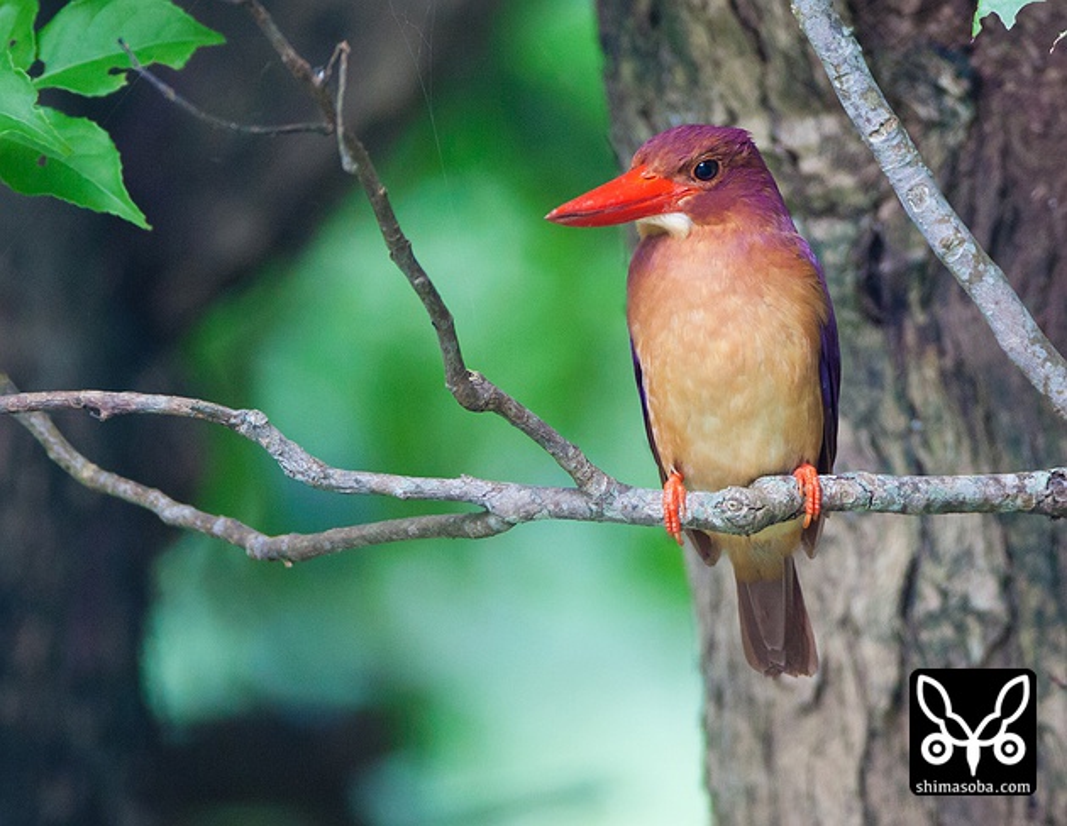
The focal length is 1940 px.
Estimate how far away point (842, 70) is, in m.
0.696
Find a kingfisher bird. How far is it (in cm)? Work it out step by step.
Pixel: (729, 359)
Edge pixels: (683, 126), (795, 674)
Apparent span = sqrt((795 - 683)**2 + (674 - 126)**2) = 559 px
Physical span ~ 22.0 cm
Distance = focal length * physical span / apparent span = 1940 * 22.0 / 559 = 76.4 cm
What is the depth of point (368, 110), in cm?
103.0
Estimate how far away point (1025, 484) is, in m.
0.704
